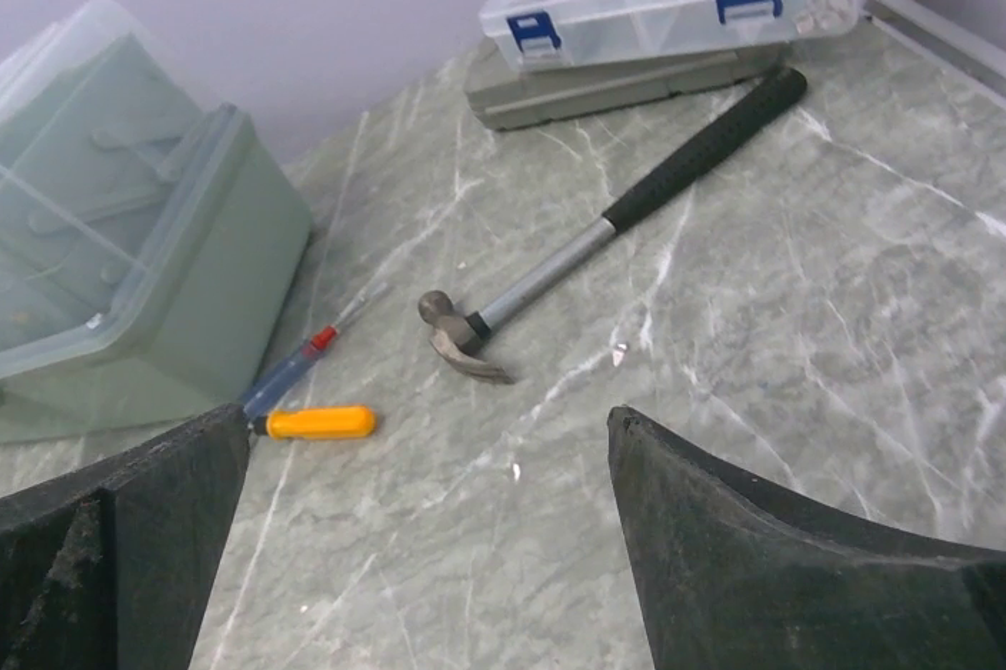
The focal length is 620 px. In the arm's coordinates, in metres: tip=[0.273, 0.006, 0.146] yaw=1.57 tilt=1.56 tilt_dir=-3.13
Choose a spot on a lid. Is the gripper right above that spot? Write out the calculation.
Lid: at (6, 222)
Where the gripper would land: (614, 585)
Offset right in the picture ≈ -0.227 m
Offset up in the picture ≈ 0.162 m
Picture right, in the arm's axes = (cos(yaw), sin(yaw)) = (cos(1.57), sin(1.57)) = (0.001, 1.000)
Picture up, in the arm's axes = (-sin(yaw), cos(yaw)) = (-1.000, 0.001)
Move = offset right × picture right + offset up × picture up = -0.227 × (0.001, 1.000) + 0.162 × (-1.000, 0.001) = (-0.162, -0.227) m
New position = tip + move = (0.273, 0.006) + (-0.162, -0.227) = (0.111, -0.221) m
Distance to move = √((-0.162)² + (-0.227)²) = 0.279 m
Lined up (within 0.02 m)? 0.279 ≥ 0.02, so no
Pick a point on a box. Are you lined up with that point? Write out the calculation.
Box: at (69, 235)
Where the gripper would land: (614, 585)
Offset right in the picture ≈ -0.223 m
Offset up in the picture ≈ 0.176 m
Picture right, in the arm's axes = (cos(yaw), sin(yaw)) = (cos(1.57), sin(1.57)) = (0.001, 1.000)
Picture up, in the arm's axes = (-sin(yaw), cos(yaw)) = (-1.000, 0.001)
Move = offset right × picture right + offset up × picture up = -0.223 × (0.001, 1.000) + 0.176 × (-1.000, 0.001) = (-0.176, -0.223) m
New position = tip + move = (0.273, 0.006) + (-0.176, -0.223) = (0.097, -0.217) m
Distance to move = √((-0.176)² + (-0.223)²) = 0.284 m
Lined up (within 0.02 m)? 0.284 ≥ 0.02, so no
